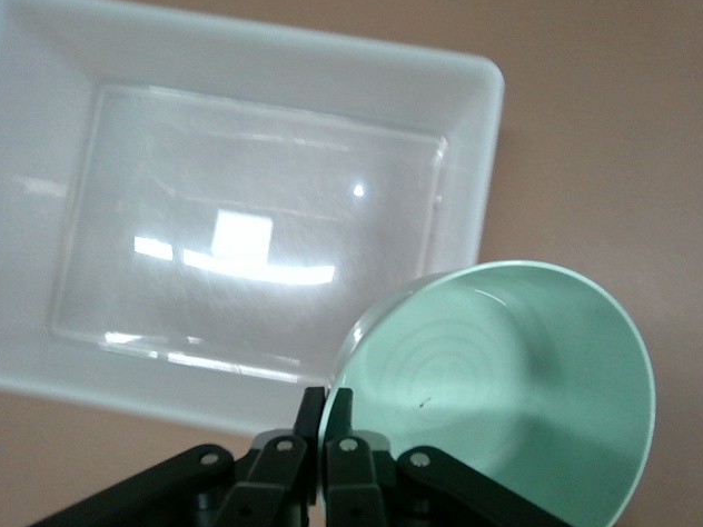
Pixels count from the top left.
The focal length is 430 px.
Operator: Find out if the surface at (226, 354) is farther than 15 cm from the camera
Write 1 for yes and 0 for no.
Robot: 1
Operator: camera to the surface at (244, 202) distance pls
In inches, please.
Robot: 14.0 in or so.
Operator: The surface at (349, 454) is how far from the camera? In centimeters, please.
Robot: 11.3 cm from the camera.
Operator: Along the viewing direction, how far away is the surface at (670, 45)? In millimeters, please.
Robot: The camera is 360 mm from the surface at (670, 45).
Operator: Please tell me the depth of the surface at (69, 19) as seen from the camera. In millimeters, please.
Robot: Around 288 mm.
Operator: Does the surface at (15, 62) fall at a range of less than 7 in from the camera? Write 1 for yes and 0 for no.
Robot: 0
